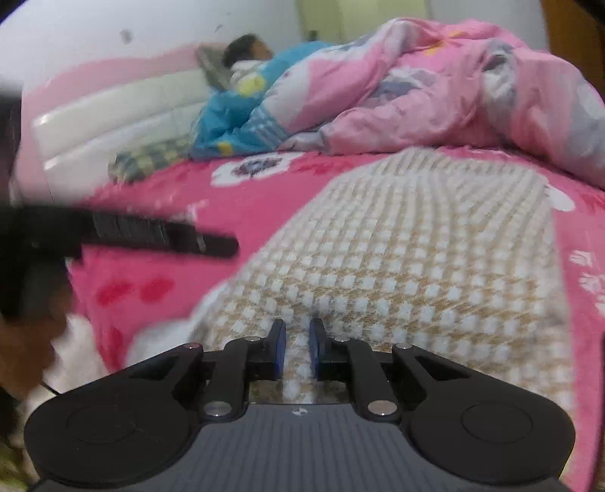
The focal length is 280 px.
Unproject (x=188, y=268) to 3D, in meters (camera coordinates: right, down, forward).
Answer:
(-0.127, 0.010, 0.300)

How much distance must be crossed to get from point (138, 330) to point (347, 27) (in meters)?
2.344

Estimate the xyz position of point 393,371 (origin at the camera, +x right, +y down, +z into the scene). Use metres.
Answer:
(0.030, 0.036, 0.083)

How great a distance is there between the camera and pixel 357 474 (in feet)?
0.124

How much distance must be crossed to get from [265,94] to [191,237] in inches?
29.09

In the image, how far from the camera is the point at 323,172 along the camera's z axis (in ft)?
1.818

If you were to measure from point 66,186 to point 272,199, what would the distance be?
0.844 m

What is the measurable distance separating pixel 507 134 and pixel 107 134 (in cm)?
127.6

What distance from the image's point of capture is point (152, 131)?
3.172 feet

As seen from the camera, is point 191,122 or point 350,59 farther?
point 191,122

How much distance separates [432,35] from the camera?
605 millimetres

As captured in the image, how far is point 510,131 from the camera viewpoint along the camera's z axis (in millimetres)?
462

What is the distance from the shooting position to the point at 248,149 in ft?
2.443

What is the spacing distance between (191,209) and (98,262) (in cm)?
18.5

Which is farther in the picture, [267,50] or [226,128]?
[267,50]

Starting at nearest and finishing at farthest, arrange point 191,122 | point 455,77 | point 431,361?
point 431,361
point 455,77
point 191,122

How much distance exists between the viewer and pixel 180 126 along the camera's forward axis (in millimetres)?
1071

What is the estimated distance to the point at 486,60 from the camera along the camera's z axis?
0.451 meters

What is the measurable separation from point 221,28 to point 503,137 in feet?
5.043

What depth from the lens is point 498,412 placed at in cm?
4.6

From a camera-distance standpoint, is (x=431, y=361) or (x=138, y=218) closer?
(x=431, y=361)

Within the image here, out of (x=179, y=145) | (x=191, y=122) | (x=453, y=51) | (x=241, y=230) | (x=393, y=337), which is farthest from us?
(x=191, y=122)

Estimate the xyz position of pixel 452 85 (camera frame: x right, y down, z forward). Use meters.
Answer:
(0.379, -0.437, 0.530)
